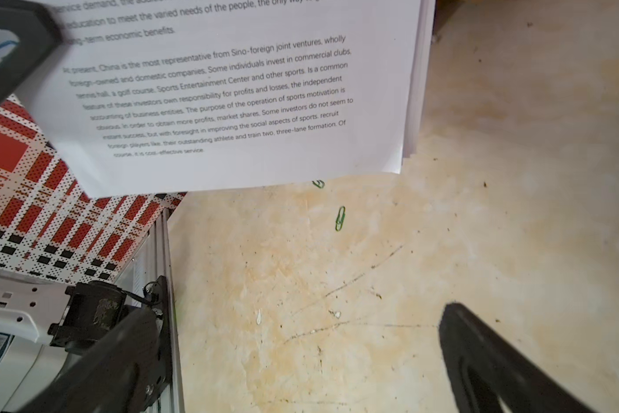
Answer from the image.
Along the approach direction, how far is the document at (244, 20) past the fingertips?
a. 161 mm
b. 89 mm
b
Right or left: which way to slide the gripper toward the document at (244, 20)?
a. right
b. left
b
